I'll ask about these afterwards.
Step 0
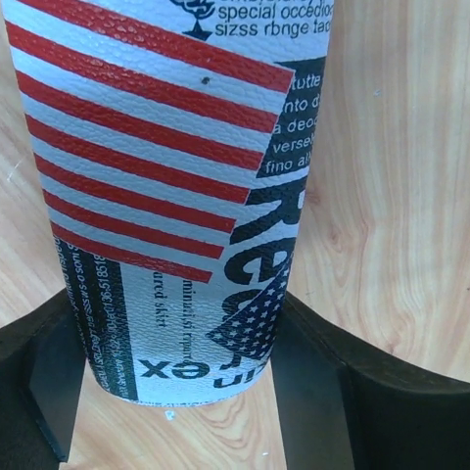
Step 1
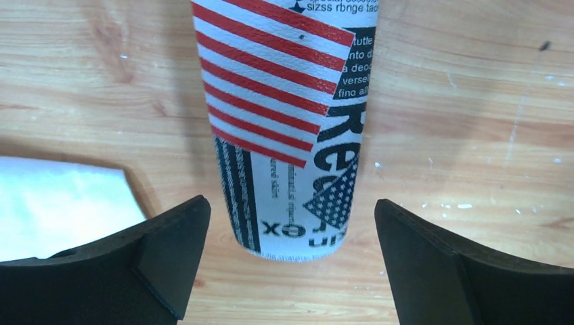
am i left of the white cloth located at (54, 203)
no
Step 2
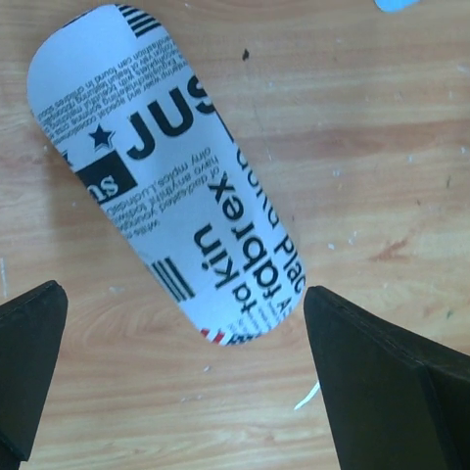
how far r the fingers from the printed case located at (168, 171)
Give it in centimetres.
4.6
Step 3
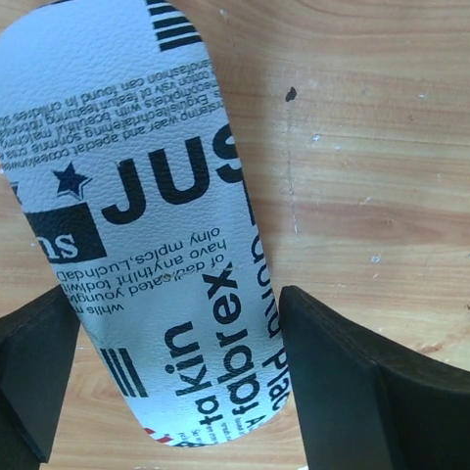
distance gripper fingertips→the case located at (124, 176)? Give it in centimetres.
5.8
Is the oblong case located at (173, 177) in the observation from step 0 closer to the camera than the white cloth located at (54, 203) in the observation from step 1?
yes
